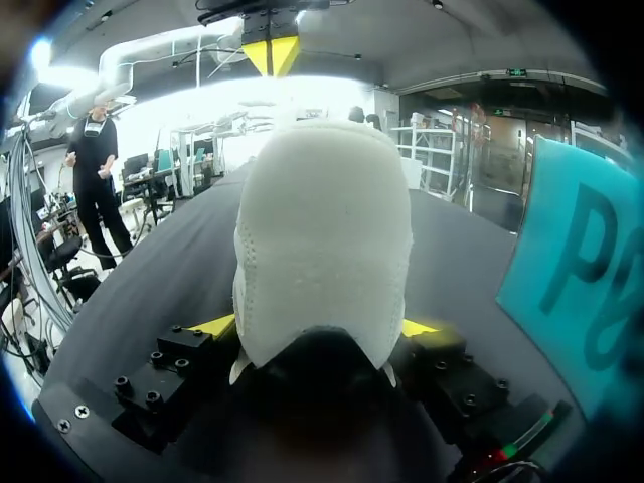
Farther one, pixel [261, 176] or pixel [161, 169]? pixel [161, 169]
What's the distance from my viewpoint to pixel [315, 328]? roughly 6.1 cm
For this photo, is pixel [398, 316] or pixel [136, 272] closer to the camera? pixel [398, 316]
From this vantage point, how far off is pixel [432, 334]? roughly 7.5 cm
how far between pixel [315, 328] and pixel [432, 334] roughly 5.4 cm
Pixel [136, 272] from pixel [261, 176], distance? roughly 23.6 cm
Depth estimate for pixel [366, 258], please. roughly 6.1 cm
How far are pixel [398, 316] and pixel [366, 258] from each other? roughly 3.0 cm
